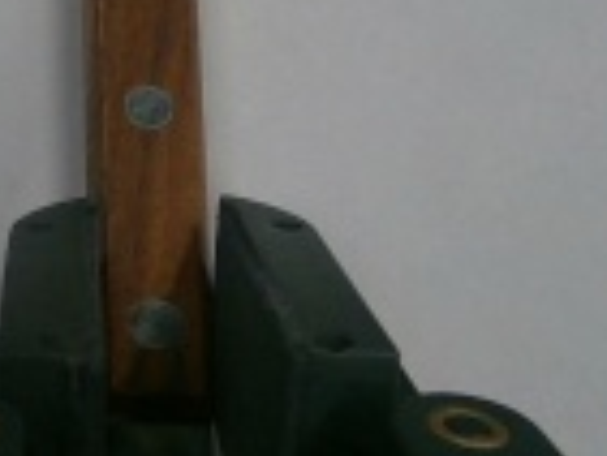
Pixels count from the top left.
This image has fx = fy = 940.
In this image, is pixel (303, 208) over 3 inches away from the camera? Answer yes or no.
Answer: Yes.
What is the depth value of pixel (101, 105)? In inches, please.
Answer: 3.8 inches.
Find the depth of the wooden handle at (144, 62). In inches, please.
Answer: 4.0 inches.
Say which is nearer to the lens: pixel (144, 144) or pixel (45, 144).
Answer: Pixel (144, 144).
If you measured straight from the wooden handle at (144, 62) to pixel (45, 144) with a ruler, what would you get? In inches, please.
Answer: 1.0 inches.
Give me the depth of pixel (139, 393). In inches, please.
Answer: 3.4 inches.
